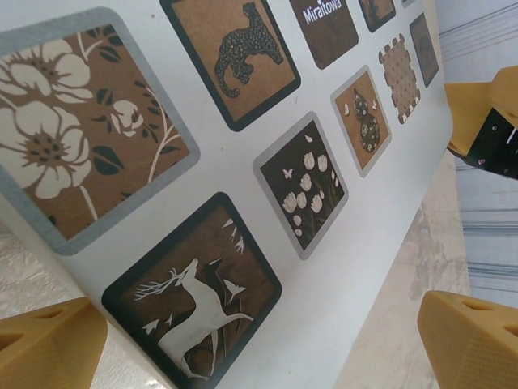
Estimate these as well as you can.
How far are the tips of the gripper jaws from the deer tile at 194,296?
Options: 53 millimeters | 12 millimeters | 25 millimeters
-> 25 millimeters
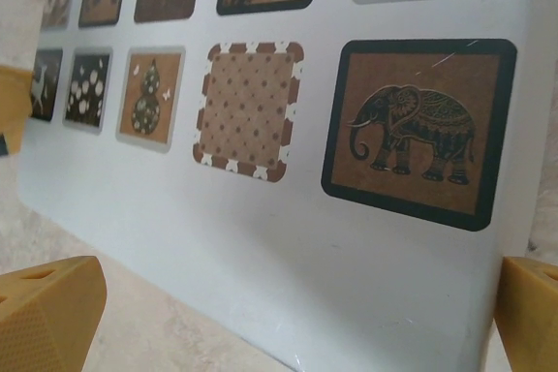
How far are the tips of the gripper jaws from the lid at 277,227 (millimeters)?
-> 18 millimeters
